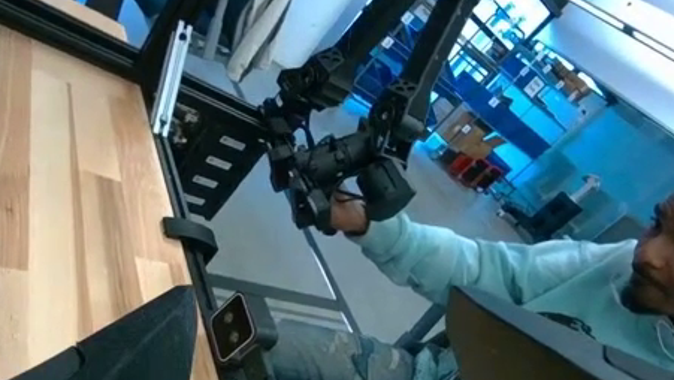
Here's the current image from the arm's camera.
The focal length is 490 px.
The point at [570, 27] or the point at [100, 337], farther from camera?
=> the point at [570, 27]
Which sits further from the lens, the point at [175, 247] or the point at [354, 68]?
=> the point at [354, 68]
How do the point at [456, 138] and the point at [172, 365] compare, which is closer to the camera?
=> the point at [172, 365]
What's the depth to the point at [623, 112]?
=> approx. 4.829 metres
Give the 3D distance separating the point at [456, 138] and the point at [100, 337].
=> approx. 5.386 metres
Between the point at [354, 68] and the point at [623, 112], how far is it?
=> approx. 4.882 metres
